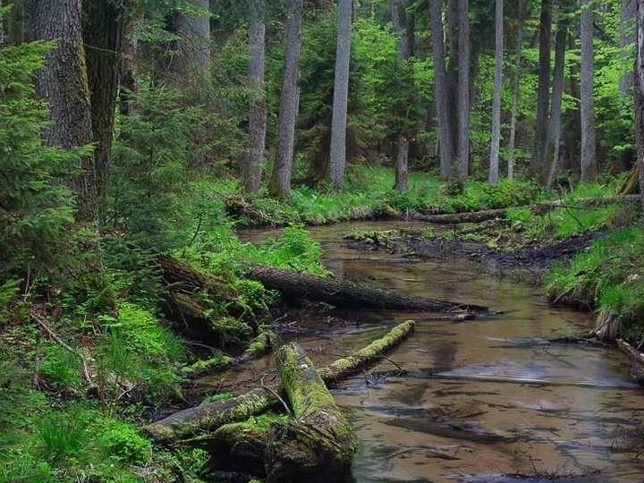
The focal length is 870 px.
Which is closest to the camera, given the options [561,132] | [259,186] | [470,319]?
[470,319]

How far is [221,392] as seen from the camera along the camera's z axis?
28.0ft

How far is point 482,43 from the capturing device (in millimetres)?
38920

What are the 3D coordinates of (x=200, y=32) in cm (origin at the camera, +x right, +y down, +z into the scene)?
(-301, -515, 2153)

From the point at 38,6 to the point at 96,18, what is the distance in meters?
1.30

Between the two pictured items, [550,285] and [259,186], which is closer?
[550,285]

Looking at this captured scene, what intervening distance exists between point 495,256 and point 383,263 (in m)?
3.48

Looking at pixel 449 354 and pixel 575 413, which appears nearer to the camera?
pixel 575 413

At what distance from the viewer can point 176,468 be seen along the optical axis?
6.38m

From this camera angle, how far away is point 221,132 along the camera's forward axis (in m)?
17.5

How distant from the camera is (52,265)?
4639mm

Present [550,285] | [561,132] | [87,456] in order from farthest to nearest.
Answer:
[561,132], [550,285], [87,456]

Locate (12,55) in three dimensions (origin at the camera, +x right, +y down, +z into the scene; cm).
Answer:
(-156, -94, 437)

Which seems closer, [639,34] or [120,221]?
[120,221]

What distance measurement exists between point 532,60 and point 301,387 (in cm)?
4039

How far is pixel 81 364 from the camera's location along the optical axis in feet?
23.9

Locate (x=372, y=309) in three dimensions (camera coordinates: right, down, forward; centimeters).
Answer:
(78, 107, 1360)

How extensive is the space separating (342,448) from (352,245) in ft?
48.6

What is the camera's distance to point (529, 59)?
45342 millimetres

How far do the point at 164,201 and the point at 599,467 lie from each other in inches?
236

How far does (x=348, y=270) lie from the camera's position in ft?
56.9

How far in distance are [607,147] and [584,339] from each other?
2354 centimetres

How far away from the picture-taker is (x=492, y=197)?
1220 inches
